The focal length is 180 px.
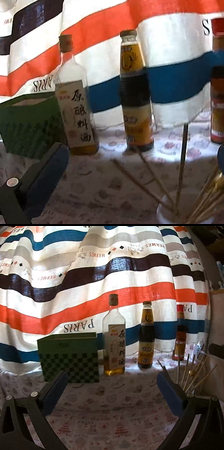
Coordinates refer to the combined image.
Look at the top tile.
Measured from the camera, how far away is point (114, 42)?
13.44 inches

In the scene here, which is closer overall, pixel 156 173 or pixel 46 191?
pixel 46 191

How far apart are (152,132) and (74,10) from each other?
0.31m

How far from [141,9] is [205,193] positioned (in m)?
0.33

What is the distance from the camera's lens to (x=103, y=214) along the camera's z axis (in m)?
0.38

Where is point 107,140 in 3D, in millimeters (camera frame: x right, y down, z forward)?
(-13, 71, 446)

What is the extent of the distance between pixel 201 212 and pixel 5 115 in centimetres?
45.1

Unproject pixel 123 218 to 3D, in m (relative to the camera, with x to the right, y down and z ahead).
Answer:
(0.016, 0.247, 0.362)

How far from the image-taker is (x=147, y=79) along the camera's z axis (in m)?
0.33

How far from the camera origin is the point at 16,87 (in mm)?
465

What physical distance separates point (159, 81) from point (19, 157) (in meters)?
0.42

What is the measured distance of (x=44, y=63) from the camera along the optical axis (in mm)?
446

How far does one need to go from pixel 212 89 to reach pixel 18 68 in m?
0.47

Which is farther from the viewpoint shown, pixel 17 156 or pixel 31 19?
pixel 17 156

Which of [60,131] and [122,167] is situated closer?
[122,167]

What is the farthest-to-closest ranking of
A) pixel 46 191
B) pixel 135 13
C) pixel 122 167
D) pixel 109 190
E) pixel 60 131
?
pixel 60 131 → pixel 109 190 → pixel 122 167 → pixel 135 13 → pixel 46 191

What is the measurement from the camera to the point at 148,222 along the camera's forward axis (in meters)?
0.34

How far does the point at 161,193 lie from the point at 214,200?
0.13m

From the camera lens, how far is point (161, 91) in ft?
0.93

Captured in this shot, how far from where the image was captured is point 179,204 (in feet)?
0.93

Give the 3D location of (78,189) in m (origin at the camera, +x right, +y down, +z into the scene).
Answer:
(-0.086, 0.188, 0.402)

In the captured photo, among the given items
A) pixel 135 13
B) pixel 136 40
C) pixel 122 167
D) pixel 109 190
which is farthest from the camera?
pixel 109 190

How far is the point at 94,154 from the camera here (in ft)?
1.27
